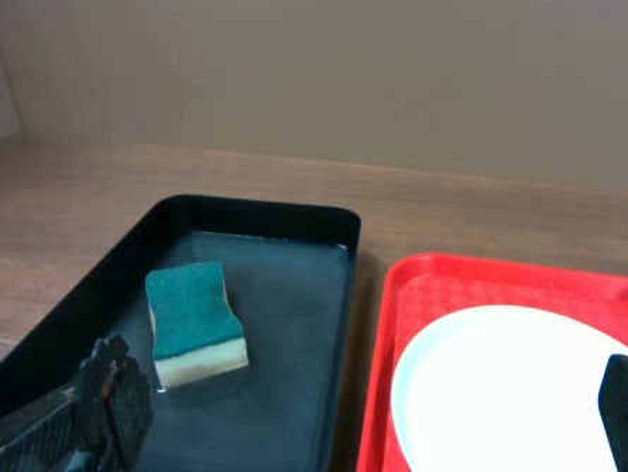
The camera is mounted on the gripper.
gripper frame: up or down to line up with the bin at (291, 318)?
down

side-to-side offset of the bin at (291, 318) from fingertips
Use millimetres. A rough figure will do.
63 mm to the left

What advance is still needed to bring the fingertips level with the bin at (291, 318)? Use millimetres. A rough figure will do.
208 mm

